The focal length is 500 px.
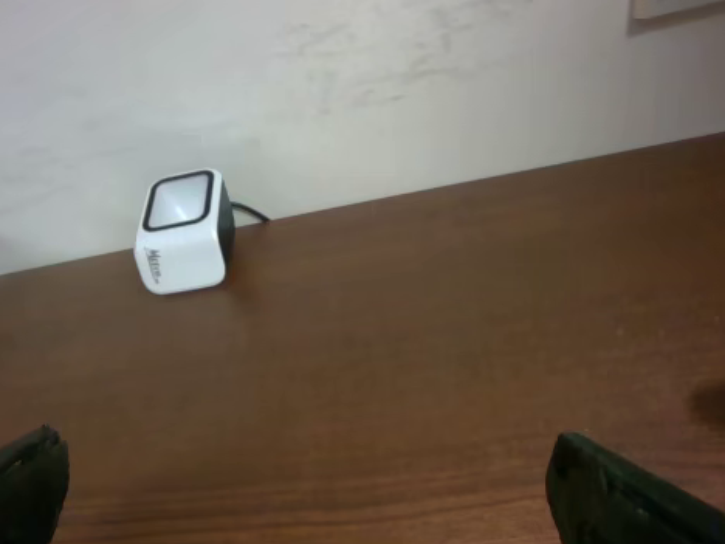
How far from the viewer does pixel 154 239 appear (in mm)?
483

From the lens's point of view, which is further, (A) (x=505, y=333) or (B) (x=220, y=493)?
(A) (x=505, y=333)

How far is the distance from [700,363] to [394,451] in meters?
0.20

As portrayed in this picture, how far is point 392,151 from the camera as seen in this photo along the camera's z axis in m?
0.60

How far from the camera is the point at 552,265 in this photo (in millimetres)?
445

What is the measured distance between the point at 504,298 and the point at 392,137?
0.863ft

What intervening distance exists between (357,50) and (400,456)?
0.42 metres

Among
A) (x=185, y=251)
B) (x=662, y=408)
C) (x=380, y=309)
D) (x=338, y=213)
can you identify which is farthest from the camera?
(x=338, y=213)

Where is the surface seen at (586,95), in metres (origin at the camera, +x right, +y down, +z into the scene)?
(0.246, -0.197, 0.587)

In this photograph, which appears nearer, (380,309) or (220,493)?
(220,493)

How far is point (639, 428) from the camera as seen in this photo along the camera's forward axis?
294 mm

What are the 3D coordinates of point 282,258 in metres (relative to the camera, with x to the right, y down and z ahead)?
(-0.087, -0.015, 0.537)

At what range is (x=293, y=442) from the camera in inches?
12.47

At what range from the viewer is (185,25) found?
514 millimetres

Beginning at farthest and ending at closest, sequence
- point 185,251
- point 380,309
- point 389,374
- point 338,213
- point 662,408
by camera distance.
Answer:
point 338,213 → point 185,251 → point 380,309 → point 389,374 → point 662,408

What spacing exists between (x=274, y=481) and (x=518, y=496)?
0.13 meters

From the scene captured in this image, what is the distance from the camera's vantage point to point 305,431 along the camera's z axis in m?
0.32

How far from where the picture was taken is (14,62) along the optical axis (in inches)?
20.26

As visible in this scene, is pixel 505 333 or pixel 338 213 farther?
pixel 338 213

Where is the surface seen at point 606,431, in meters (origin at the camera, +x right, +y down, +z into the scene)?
(0.135, 0.089, 0.296)

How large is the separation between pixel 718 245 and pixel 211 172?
18.67 inches

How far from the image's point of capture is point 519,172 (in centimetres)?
62.3

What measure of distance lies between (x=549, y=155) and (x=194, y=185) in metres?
0.41
